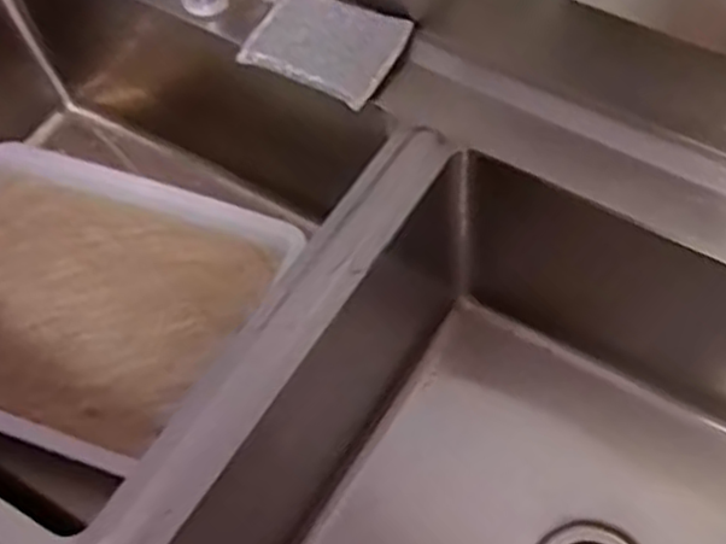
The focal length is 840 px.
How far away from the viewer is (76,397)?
798 mm

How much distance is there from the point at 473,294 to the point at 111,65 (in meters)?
0.511

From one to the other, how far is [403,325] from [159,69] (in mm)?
474

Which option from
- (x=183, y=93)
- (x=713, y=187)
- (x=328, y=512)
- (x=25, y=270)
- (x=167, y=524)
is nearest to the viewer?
(x=167, y=524)

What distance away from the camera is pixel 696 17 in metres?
0.681

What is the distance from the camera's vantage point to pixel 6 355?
80.8 centimetres

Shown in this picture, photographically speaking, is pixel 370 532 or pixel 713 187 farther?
pixel 370 532

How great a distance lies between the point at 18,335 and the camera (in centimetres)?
81.8

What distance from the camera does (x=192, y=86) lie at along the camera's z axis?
1099mm

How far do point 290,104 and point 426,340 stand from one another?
17.48 inches

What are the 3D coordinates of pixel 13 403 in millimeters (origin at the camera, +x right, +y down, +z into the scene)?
(-312, 121, 788)

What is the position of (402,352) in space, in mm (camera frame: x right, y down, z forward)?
(40, 81, 829)

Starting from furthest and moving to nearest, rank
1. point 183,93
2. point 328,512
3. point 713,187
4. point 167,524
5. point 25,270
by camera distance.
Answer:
point 183,93
point 25,270
point 328,512
point 713,187
point 167,524

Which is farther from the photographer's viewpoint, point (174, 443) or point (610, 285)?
point (610, 285)

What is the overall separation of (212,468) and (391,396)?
0.285 metres

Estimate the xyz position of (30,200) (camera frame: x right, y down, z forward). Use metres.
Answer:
(-0.337, -0.069, 0.916)

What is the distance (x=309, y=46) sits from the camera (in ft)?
2.407

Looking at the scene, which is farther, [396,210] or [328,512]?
[328,512]

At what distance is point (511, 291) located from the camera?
866 millimetres

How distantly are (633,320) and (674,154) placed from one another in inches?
8.42

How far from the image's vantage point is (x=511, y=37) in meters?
0.748

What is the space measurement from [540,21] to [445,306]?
0.289 metres

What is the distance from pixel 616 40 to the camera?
0.717m
